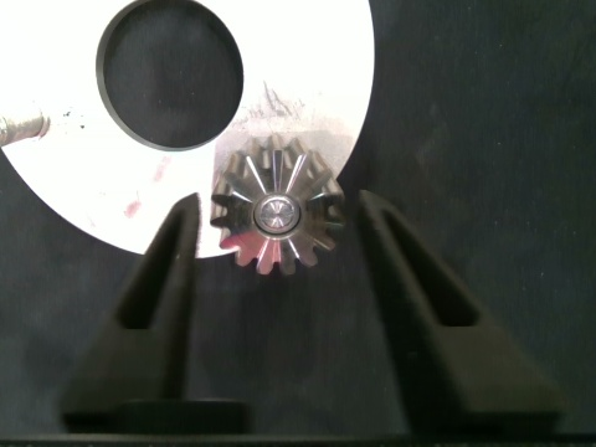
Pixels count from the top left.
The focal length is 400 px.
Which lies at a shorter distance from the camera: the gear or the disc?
the gear
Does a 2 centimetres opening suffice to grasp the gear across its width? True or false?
false
